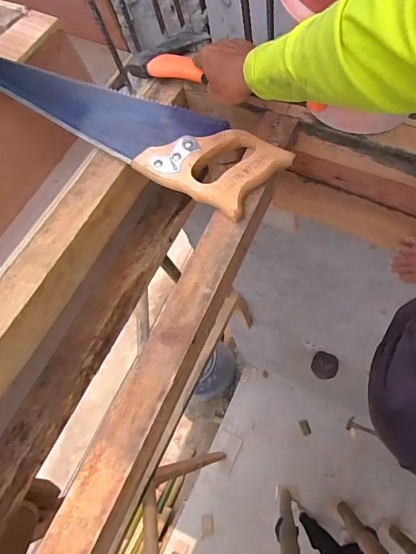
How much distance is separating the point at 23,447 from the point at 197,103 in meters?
0.578

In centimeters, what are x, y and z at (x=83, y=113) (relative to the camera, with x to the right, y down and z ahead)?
(-17.6, -24.3, 60.5)

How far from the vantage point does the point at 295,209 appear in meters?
0.762

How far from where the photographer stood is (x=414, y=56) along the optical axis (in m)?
0.218

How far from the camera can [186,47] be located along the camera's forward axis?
2.063 feet

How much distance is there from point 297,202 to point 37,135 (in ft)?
1.607

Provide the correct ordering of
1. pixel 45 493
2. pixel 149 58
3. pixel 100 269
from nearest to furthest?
pixel 149 58
pixel 100 269
pixel 45 493

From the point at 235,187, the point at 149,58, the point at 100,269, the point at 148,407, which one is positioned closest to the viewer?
the point at 148,407

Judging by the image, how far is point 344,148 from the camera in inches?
21.98

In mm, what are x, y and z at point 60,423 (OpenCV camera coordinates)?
(-224, 226, 700)

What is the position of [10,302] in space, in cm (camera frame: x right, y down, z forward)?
(-22.5, 2.6, 51.8)

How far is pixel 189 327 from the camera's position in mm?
459

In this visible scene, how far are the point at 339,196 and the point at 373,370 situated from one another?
0.423 m

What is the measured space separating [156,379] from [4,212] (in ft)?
1.675

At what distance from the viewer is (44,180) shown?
0.816 meters

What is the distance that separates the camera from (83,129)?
0.598 meters

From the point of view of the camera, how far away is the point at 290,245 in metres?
1.133

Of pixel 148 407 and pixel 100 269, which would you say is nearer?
pixel 148 407

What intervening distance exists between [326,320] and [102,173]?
1221 mm

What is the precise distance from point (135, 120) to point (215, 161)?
13.6 centimetres

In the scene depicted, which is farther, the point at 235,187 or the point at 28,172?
the point at 28,172

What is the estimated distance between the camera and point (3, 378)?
53.7cm

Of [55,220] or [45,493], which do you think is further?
[45,493]
